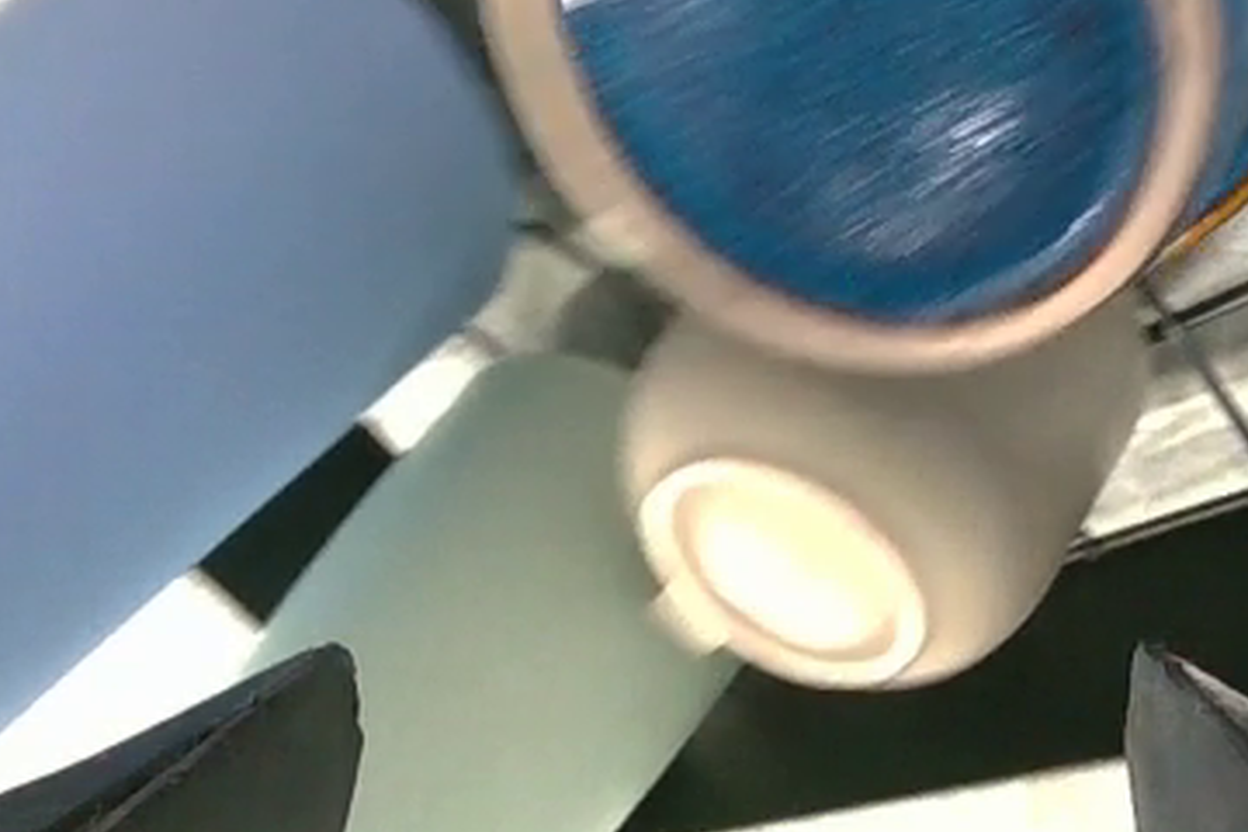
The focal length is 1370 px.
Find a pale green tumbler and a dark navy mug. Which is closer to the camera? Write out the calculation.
Pale green tumbler: pixel (528, 688), depth ≈ 21.4 cm
Dark navy mug: pixel (913, 5), depth ≈ 8.6 cm
Depths: 8.6 < 21.4
Closer: dark navy mug
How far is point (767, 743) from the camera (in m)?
0.256
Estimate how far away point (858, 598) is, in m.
0.173
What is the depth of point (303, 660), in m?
0.141
